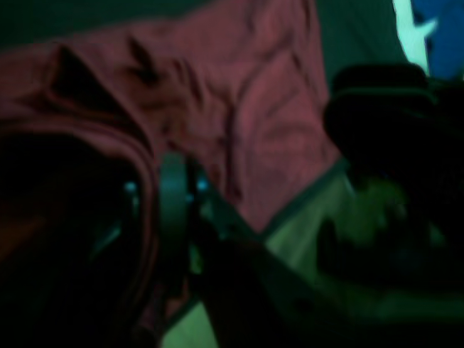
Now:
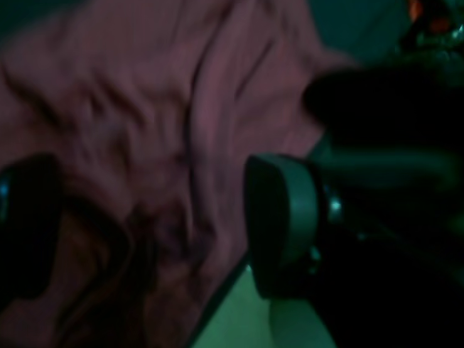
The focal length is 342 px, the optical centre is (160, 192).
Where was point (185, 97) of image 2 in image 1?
[232, 101]
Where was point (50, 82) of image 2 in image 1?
[154, 54]
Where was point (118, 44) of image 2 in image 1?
[198, 48]
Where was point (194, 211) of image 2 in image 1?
[225, 183]
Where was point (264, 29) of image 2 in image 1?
[292, 77]
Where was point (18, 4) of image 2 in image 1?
[145, 2]
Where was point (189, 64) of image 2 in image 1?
[240, 80]
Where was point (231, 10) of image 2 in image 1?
[272, 56]
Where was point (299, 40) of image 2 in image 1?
[316, 95]
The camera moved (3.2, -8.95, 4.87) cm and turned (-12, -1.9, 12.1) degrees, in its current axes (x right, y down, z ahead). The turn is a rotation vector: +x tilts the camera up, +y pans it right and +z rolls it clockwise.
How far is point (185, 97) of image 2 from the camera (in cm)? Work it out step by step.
Match in image 1: (232, 101)
Lens distortion: small
Without the rotation = (232, 101) rotated by (12, 1.9, -12.1) degrees = (220, 2)
Shift in y = 2 - 97 = -95 px
Pixels from centre = 2 - 192 = -190 px
Depth = (focal length * move down - pixels from centre * move ahead) / shift = (342 * (-8.95) - (-190) * 4.87) / (-95) = (-3060.9 - (-925.3)) / (-95) = -2135.6 / (-95) = 22.5 cm
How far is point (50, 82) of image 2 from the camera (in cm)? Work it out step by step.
Match in image 1: (154, 54)
Lens distortion: small
Without the rotation = (154, 54) rotated by (12, 1.9, -12.1) degrees = (125, -34)
Shift in y = -34 - 82 = -116 px
Pixels from centre = -34 - 192 = -226 px
Depth = (focal length * move down - pixels from centre * move ahead) / shift = (342 * (-8.95) - (-226) * 4.87) / (-116) = (-3060.9 - (-1100.62)) / (-116) = -1960.28 / (-116) = 16.9 cm
